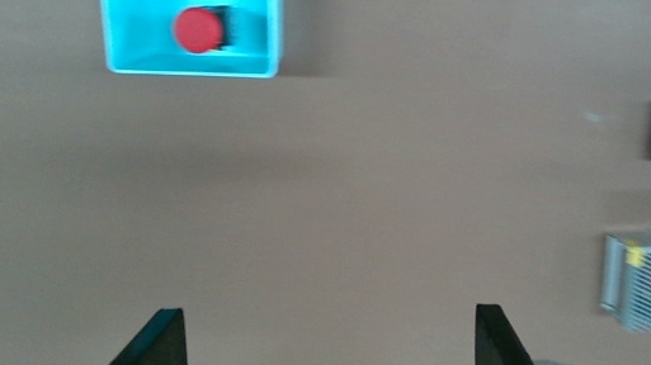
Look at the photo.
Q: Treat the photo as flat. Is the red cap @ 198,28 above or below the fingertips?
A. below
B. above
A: B
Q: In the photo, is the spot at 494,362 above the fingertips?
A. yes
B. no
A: B
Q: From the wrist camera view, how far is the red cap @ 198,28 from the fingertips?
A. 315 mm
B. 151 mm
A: A
